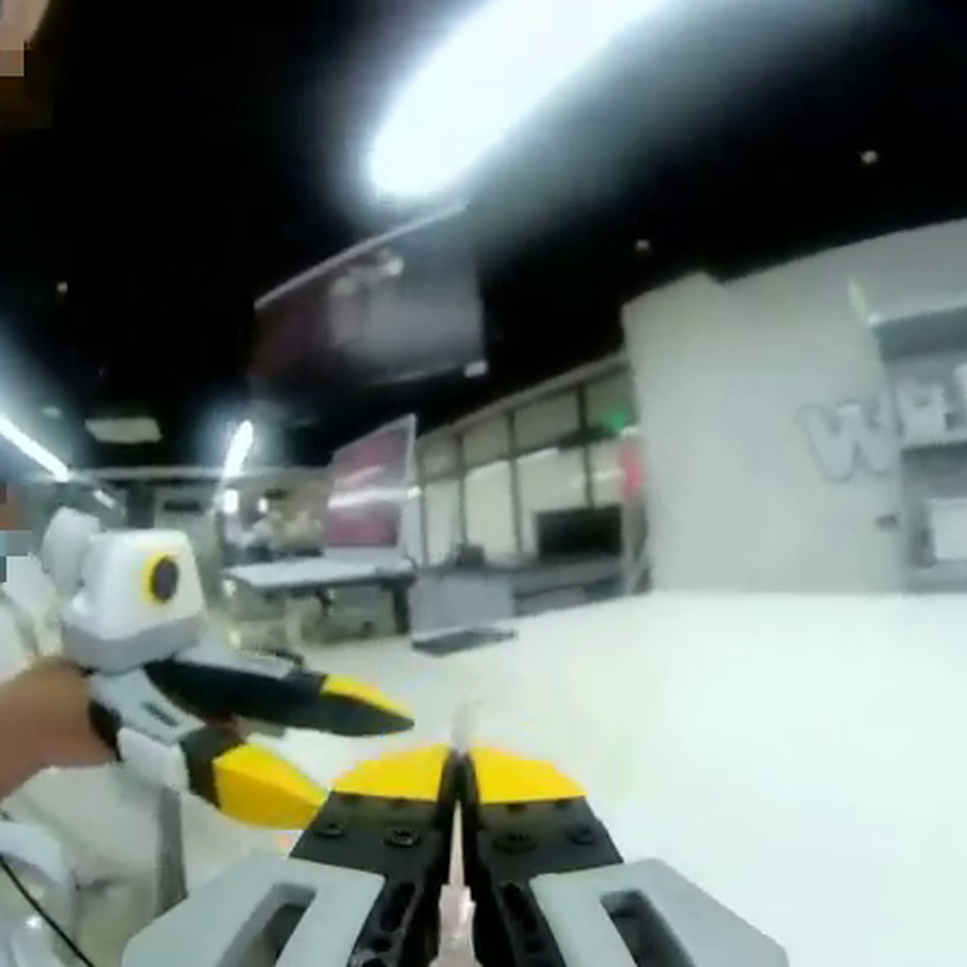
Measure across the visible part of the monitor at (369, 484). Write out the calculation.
Actual size ≈ 21.9 cm
Edge pixels: (363, 545), (375, 431)
Apparent size = sqrt((375 - 363)^2 + (545 - 431)^2) = 115 px
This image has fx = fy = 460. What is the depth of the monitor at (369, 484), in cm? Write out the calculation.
Distance = focal length * actual size / apparent size = 460 * 21.9 / 115 = 87.6 cm
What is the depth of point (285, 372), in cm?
90.2
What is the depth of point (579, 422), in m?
4.044
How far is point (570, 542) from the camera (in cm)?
355.4
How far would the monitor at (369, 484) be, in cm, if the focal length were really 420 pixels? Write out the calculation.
Distance = focal length * actual size / apparent size = 420 * 21.9 / 115 = 80.0 cm
